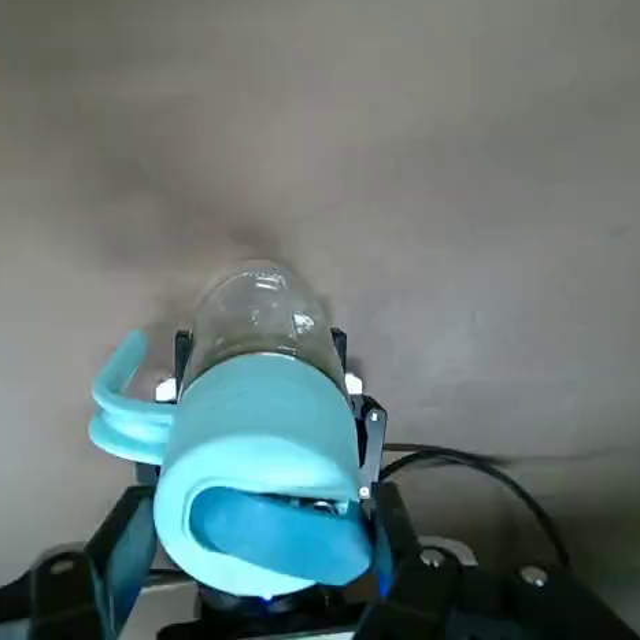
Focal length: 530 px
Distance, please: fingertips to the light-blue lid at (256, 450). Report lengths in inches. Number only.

1.1

